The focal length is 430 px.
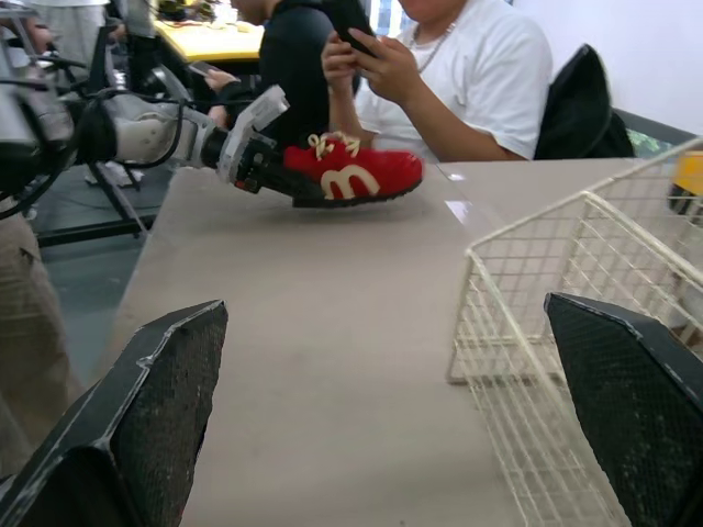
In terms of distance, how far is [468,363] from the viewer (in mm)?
307

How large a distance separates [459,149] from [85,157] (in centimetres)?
61.7

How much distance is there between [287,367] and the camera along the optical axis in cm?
30.5

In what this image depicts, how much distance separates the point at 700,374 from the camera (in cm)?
6.3

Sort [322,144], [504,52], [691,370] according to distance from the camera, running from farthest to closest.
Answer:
1. [504,52]
2. [322,144]
3. [691,370]

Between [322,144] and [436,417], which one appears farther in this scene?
[322,144]

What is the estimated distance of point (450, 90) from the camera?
84.5 centimetres

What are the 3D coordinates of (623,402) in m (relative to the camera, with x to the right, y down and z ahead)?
(0.047, 0.024, 0.073)

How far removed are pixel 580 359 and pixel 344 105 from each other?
77.0 centimetres

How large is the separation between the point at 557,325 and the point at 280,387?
8.85 inches

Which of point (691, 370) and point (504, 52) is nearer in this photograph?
point (691, 370)

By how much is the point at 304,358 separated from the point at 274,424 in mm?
59

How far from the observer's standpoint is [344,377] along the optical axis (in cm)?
29.9

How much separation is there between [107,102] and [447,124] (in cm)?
56.1

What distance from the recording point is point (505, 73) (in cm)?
78.8

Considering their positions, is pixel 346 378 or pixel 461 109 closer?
pixel 346 378

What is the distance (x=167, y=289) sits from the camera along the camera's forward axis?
1.253ft

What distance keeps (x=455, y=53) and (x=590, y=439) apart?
0.89m

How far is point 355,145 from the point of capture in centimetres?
46.8

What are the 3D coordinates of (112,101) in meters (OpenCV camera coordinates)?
(-0.226, -0.154, 0.404)

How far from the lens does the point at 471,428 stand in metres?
0.27

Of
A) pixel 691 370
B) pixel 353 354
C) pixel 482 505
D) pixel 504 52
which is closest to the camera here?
pixel 691 370

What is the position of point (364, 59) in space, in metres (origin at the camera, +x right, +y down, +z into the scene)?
(0.021, -0.318, 0.666)
